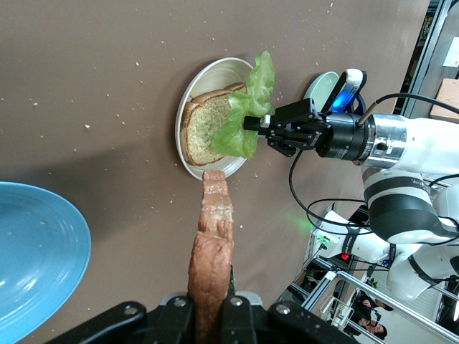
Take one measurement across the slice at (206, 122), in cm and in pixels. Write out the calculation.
Real size ≈ 12.0 cm
Edges: (192, 165), (218, 90)
Size in the image = √((218 - 192)² + (165 - 90)²) = 79 px
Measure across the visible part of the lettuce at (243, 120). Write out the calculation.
Real size ≈ 15.4 cm
Edges: (229, 154), (271, 59)
Size in the image = √((271 - 229)² + (154 - 59)²) = 104 px
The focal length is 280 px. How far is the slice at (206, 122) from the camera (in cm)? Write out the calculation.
Depth = focal length × real size / size in the image = 280 × 12.0 / 79 = 42.5 cm
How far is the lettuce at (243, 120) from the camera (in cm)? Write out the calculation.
Depth = focal length × real size / size in the image = 280 × 15.4 / 104 = 41.5 cm
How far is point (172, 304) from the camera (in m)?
0.115
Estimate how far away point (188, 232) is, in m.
0.514
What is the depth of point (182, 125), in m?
0.391
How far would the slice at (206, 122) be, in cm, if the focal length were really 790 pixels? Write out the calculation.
Depth = focal length × real size / size in the image = 790 × 12.0 / 79 = 120.0 cm
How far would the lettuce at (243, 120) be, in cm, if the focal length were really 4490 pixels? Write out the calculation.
Depth = focal length × real size / size in the image = 4490 × 15.4 / 104 = 664.9 cm
